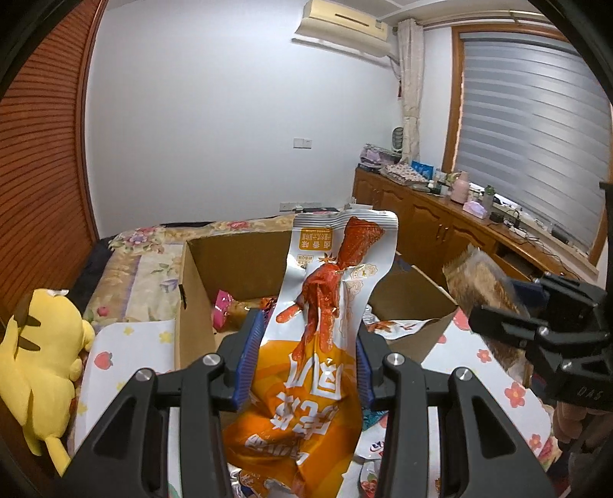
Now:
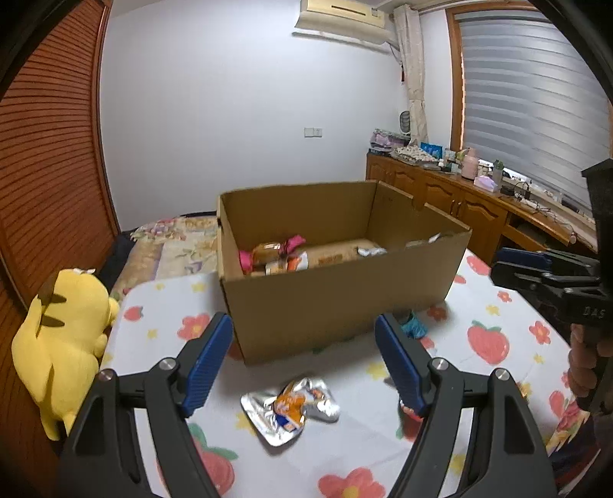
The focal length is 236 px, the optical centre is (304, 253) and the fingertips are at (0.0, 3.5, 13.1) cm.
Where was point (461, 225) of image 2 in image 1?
[451, 299]
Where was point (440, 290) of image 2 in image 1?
[419, 355]
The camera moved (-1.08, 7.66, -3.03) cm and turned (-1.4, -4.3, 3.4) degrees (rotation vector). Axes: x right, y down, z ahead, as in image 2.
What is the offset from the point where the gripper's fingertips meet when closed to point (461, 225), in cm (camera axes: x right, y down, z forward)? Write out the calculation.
Match in image 1: (451, 299)
Lens distortion: too large to triangulate
Estimated depth ≈ 26.7 cm
Right of the camera ≈ 21.4 cm
Down from the camera ≈ -3.8 cm
From the fingertips = (right, down, depth) − fingertips = (21.4, -3.8, 26.7) − (0.0, 3.5, 13.1) = (21.4, -7.3, 13.6) cm
If I closed now, would that point be between the fingertips? no
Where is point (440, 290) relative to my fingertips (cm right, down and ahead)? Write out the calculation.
Match in image 1: (419, 355)
Lens distortion: too large to triangulate
Estimated depth ≈ 29.2 cm
Right of the camera ≈ 19.3 cm
Down from the camera ≈ 5.3 cm
From the fingertips = (right, down, depth) − fingertips = (19.3, 5.3, 29.2) − (0.0, 3.5, 13.1) = (19.3, 1.8, 16.1) cm
If I closed now, would that point be between the fingertips? no
